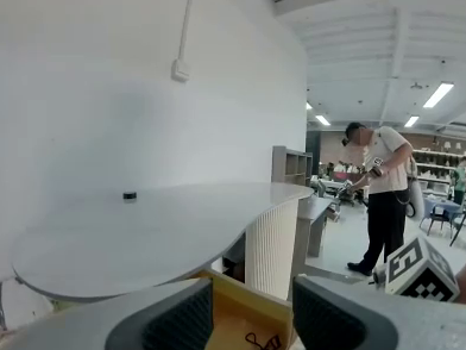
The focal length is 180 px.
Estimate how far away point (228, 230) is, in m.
0.372
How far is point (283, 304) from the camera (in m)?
0.334
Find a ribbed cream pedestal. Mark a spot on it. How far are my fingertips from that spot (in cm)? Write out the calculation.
Where the fingertips would meet: pixel (269, 275), depth ≈ 11.0 cm
Ribbed cream pedestal: pixel (270, 236), depth ≈ 93.5 cm
Ahead = object depth - fingertip depth = 93.5 - 11.0 = 82.5 cm
Right of the fingertips ≈ 6.4 cm
Down from the fingertips ≈ 17.6 cm
Distance = sqrt(ahead^2 + right^2 + down^2) = sqrt(82.5^2 + 6.4^2 + 17.6^2) = 84.6 cm
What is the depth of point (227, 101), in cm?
108.5
